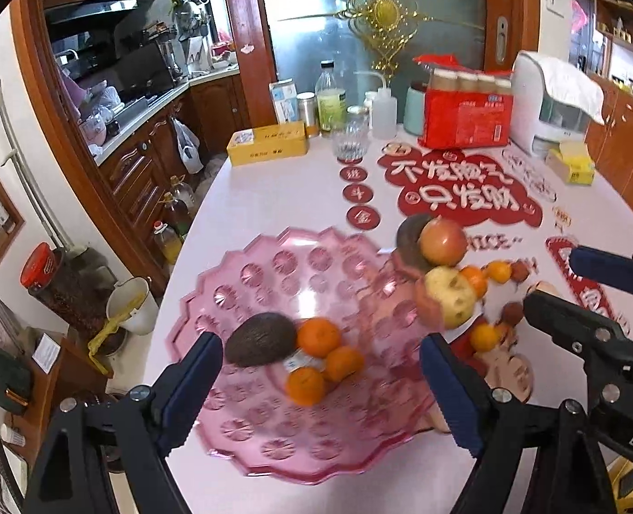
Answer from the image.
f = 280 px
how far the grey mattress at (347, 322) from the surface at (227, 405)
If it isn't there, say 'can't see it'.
can't see it

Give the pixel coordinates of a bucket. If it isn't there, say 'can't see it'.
(132, 306)

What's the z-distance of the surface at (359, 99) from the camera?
69.3 centimetres

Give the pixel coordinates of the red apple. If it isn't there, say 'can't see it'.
(442, 241)

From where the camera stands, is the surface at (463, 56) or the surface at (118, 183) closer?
the surface at (463, 56)

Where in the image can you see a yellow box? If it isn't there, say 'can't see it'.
(269, 145)

